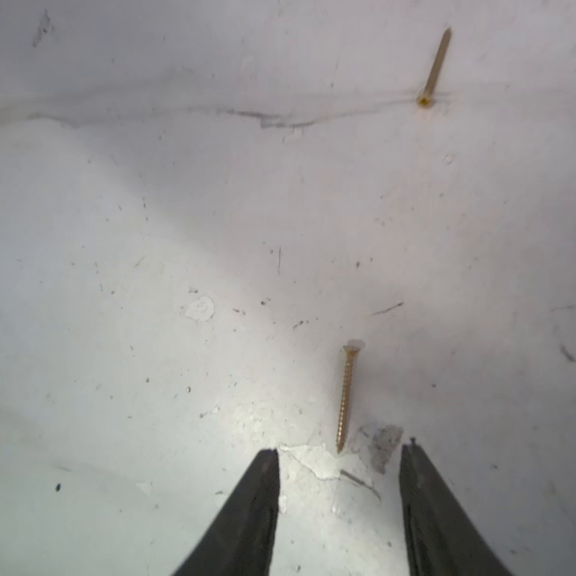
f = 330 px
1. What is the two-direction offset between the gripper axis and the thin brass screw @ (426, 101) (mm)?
43 mm to the right and 88 mm up in the tool frame.
